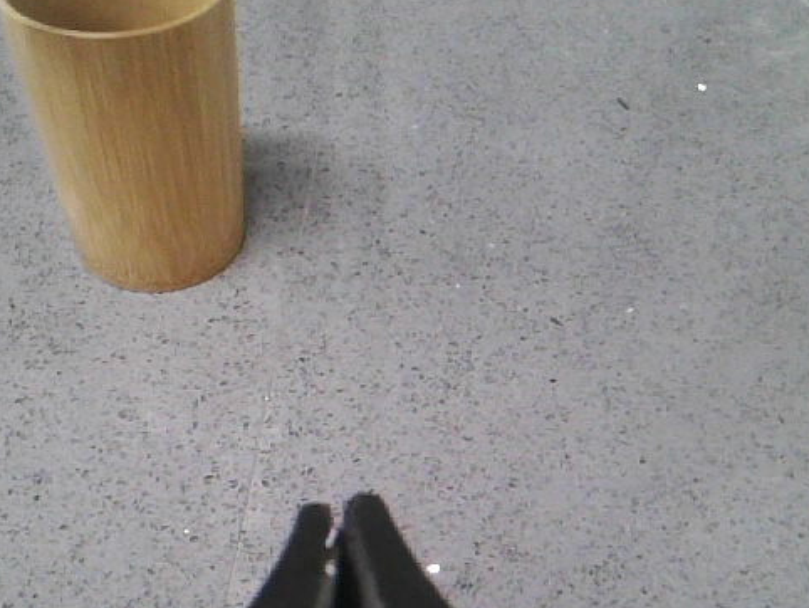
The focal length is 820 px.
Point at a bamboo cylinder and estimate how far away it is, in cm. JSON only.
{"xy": [121, 37], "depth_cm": 27.0}
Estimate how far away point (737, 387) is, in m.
0.35
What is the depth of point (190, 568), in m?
0.29
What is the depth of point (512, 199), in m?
0.42
